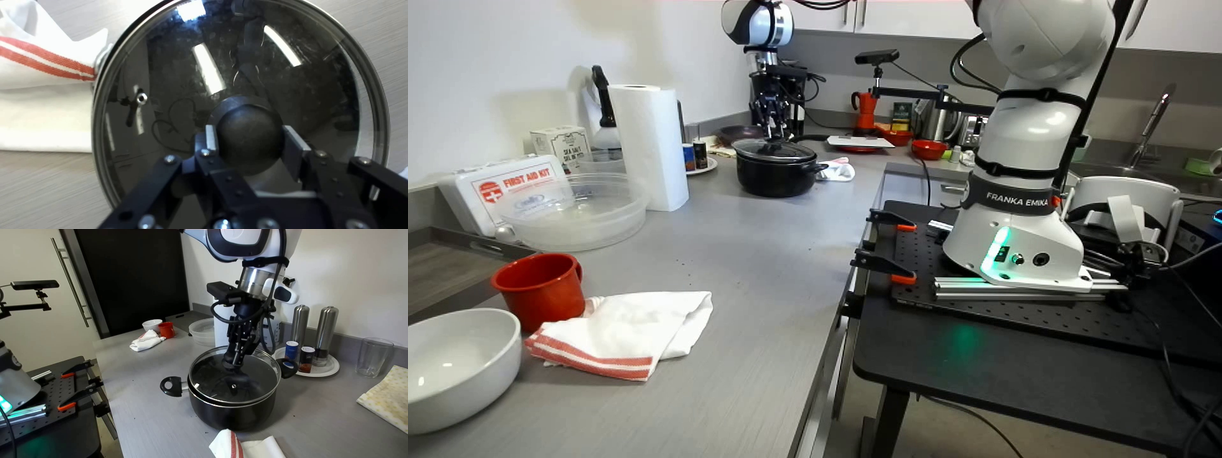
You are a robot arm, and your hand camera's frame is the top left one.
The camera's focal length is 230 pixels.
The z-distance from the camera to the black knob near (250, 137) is 15.0 centimeters.
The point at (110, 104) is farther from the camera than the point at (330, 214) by 11.5 centimeters.
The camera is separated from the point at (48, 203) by 30.0 centimeters.
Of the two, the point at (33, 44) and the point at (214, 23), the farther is the point at (33, 44).
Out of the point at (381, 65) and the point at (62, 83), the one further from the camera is the point at (381, 65).
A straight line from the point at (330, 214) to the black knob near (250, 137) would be 7.5 centimeters long.
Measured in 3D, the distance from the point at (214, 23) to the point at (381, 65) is 28.0 centimeters.
